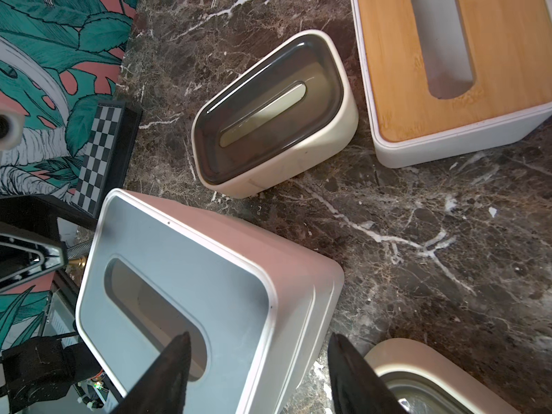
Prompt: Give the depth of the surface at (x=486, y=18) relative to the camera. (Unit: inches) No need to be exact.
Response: 8in

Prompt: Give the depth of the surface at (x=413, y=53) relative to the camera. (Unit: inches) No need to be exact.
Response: 9in

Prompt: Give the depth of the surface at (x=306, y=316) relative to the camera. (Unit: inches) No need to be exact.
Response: 6in

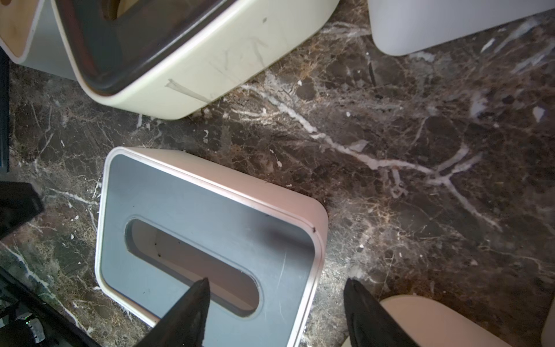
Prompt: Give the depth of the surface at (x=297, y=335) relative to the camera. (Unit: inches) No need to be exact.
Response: 5in

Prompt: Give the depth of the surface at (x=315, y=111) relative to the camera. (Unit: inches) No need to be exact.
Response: 6in

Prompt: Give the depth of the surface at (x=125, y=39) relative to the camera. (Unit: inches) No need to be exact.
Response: 5in

